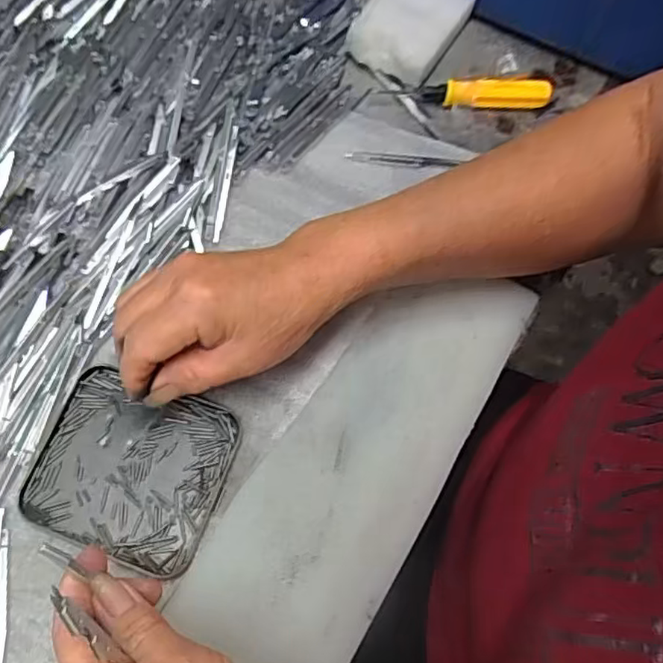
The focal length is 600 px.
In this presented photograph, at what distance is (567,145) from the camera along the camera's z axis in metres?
0.34

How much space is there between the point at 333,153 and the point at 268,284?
0.590 feet

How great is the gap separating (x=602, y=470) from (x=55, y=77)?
36.8cm

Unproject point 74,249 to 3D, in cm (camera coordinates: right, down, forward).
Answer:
(-15.8, -4.9, 36.1)

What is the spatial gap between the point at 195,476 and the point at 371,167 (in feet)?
0.78

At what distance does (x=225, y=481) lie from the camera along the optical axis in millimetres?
317

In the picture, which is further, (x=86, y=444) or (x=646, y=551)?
(x=86, y=444)

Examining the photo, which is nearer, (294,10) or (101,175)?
(101,175)

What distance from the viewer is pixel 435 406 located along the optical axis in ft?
1.17

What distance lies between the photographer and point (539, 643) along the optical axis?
9.79 inches

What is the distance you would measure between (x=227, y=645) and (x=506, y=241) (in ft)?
0.81

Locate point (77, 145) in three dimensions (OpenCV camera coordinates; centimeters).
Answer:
(-15.6, -10.9, 37.1)

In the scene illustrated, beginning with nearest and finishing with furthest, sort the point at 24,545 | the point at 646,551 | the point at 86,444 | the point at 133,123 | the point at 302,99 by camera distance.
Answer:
the point at 646,551 → the point at 24,545 → the point at 86,444 → the point at 133,123 → the point at 302,99

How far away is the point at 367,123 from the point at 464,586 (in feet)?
1.01

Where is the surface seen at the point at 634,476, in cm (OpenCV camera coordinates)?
(11.5, 6.1, 25.7)

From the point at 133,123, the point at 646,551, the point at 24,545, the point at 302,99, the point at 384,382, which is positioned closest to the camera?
the point at 646,551

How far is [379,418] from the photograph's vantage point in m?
0.35

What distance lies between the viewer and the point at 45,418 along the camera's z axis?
31.4 cm

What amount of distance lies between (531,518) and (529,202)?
0.15 meters

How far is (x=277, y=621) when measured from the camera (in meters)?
0.28

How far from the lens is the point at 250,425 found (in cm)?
33.4

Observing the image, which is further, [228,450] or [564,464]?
[228,450]

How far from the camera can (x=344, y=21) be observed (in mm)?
487
